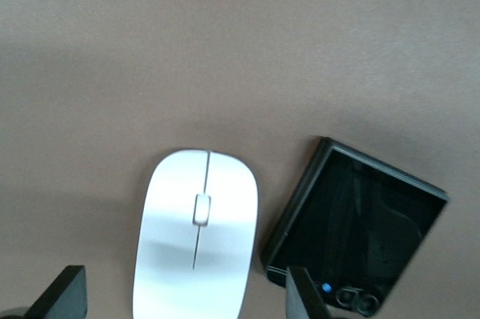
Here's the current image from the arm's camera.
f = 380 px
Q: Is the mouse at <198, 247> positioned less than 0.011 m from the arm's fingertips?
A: No.
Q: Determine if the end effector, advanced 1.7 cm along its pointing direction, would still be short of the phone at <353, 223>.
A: Yes.
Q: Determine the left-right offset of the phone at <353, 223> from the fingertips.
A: In the left-right direction, the phone at <353, 223> is displaced from the claw by 3.3 in right.
